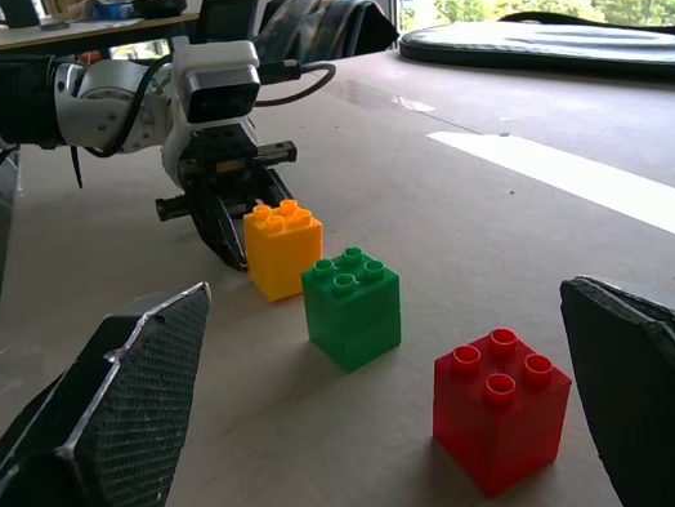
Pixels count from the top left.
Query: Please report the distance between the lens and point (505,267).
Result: I'd say 0.274 metres.
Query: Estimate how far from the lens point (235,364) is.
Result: I'd estimate 0.232 metres.
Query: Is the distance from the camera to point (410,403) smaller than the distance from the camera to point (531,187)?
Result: yep
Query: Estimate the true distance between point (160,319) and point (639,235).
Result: Approximately 0.290 metres.
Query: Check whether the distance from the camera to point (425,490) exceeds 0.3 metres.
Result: nope
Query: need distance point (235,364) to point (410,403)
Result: The distance is about 0.081 metres.
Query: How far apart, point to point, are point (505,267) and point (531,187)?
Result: Somewhere around 0.110 metres.
